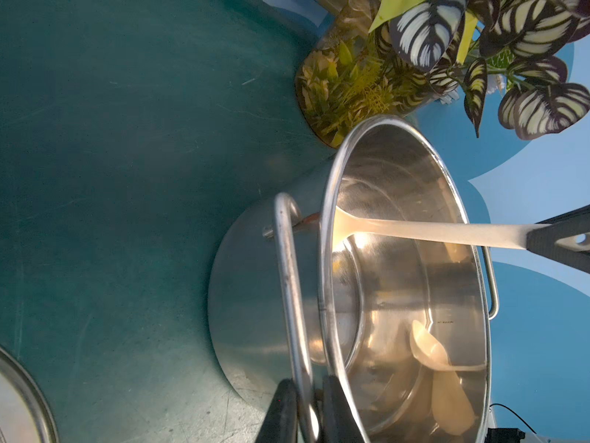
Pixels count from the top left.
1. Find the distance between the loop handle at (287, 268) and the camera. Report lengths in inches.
Around 4.3 in.
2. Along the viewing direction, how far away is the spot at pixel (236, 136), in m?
Around 0.292 m.
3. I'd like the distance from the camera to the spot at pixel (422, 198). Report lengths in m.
Around 0.264 m.
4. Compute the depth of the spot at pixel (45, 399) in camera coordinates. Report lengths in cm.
Around 16.5 cm.
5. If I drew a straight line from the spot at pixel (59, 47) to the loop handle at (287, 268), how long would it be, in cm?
Around 25.2 cm.
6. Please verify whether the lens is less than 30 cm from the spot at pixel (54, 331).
Yes.
